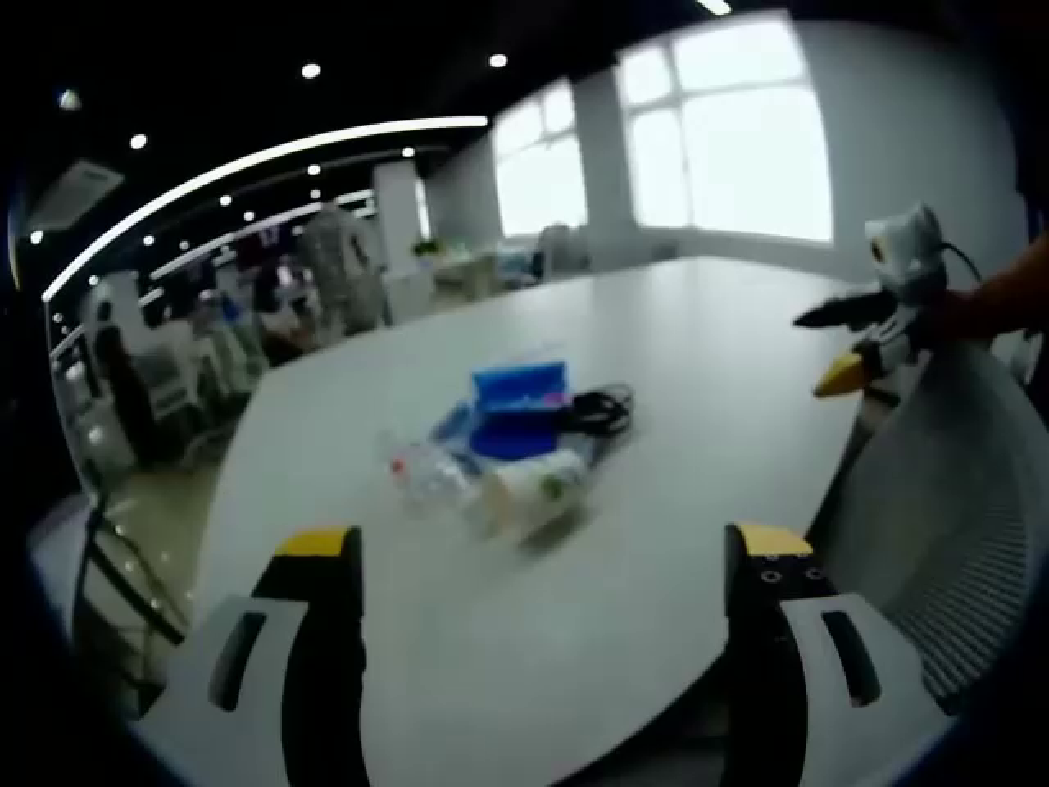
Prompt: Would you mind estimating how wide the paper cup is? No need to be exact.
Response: 0.06 meters

